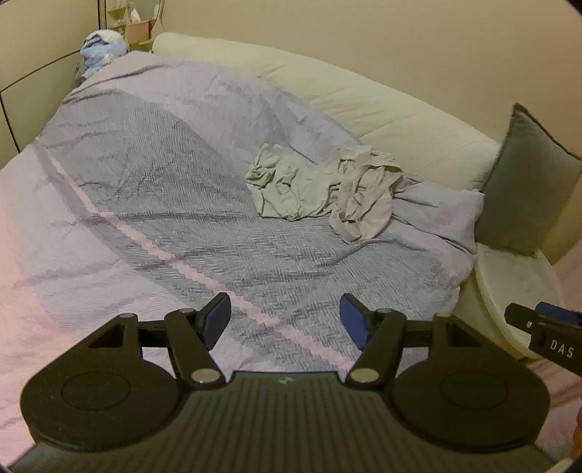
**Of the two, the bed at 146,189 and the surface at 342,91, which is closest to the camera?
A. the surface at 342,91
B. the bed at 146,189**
B

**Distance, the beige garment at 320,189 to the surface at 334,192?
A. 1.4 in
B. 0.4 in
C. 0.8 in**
A

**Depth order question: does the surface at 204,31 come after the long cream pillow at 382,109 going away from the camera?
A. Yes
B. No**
A

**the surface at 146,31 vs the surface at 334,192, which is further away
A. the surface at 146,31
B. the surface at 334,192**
A

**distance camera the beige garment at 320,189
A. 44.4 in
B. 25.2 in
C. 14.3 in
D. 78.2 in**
B

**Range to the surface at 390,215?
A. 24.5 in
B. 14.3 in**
A

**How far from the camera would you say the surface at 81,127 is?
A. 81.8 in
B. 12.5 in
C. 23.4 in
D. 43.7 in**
C

